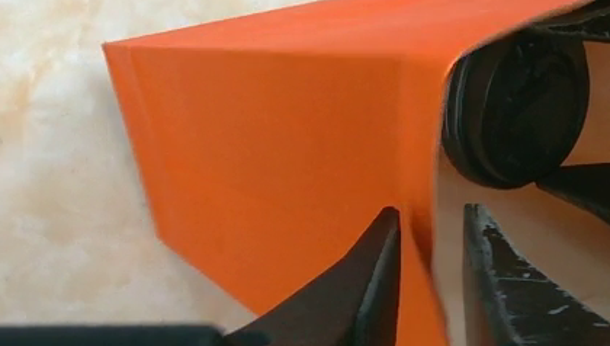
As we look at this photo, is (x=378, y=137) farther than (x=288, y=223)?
No

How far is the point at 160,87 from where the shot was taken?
0.284m

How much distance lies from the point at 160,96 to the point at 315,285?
0.206 m

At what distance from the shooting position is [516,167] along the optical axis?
284 mm

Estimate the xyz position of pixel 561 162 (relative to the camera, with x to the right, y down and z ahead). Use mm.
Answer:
(126, -5, 293)

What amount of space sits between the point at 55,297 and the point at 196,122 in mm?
152

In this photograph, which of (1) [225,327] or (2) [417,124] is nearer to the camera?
(2) [417,124]

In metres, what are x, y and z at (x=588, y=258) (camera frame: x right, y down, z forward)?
(0.125, 0.038, 0.261)

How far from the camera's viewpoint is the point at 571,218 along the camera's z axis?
28.4 cm

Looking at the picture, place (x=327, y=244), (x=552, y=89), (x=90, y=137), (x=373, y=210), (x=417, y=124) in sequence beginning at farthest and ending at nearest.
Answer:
(x=90, y=137) > (x=552, y=89) > (x=327, y=244) > (x=373, y=210) > (x=417, y=124)

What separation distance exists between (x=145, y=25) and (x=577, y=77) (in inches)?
11.20

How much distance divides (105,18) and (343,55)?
12.46 inches

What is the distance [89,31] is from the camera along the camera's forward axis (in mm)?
424

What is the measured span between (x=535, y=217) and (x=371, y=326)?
0.778 feet

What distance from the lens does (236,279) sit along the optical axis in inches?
11.06

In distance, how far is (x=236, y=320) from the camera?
37.1cm

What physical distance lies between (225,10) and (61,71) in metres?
0.115

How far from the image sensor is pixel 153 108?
30.2cm

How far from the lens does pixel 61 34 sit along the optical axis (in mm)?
418

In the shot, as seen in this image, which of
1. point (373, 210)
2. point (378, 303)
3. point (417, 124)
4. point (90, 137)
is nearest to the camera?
point (378, 303)

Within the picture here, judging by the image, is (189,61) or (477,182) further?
(477,182)

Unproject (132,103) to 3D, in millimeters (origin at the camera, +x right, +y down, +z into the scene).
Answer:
(-82, -34, 329)

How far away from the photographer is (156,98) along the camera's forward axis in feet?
0.965
